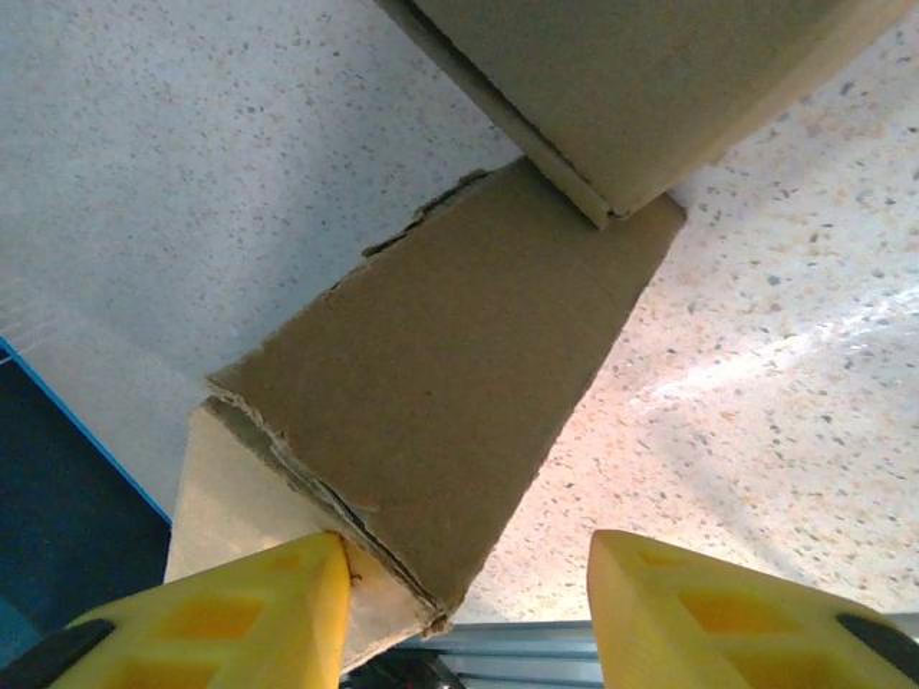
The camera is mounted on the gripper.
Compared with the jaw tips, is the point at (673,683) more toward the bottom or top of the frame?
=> bottom
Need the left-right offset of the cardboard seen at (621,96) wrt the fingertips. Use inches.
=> 1.4in right
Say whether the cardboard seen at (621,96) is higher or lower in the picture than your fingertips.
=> higher
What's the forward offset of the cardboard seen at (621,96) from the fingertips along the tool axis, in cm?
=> 7.4cm
